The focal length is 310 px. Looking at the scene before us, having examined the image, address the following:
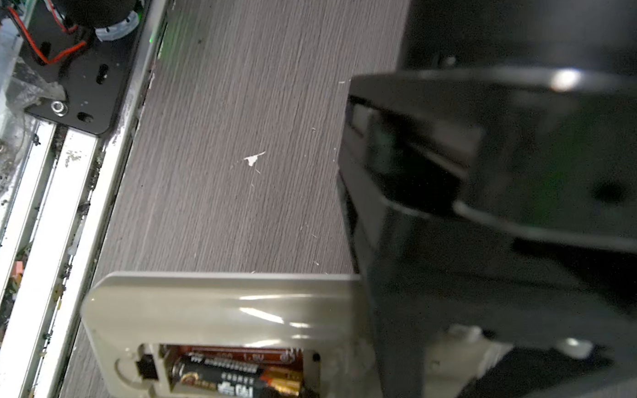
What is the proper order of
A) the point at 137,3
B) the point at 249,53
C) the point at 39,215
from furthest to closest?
the point at 249,53 > the point at 137,3 > the point at 39,215

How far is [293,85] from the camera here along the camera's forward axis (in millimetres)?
311

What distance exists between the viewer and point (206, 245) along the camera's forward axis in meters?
0.262

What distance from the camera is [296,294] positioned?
0.086 meters

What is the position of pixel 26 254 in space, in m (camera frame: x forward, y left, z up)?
(0.211, 0.225, -0.039)

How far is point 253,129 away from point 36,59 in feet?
0.537

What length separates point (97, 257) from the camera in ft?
0.767

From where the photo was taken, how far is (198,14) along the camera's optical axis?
0.284 m

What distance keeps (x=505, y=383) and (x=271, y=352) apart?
6.5 centimetres

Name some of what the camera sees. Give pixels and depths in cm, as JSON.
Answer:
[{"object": "remote control", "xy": [224, 303], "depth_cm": 8.4}]

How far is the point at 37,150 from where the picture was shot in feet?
0.726

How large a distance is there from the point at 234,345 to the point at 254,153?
222mm

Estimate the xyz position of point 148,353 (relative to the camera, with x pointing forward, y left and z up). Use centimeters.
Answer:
(8.9, 5.4, -4.6)

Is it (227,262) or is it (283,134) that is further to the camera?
(283,134)

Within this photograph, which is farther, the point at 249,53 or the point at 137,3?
the point at 249,53

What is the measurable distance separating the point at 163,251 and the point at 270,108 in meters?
0.158

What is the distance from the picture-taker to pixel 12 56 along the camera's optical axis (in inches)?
8.66

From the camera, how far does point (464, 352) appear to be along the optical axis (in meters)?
0.087
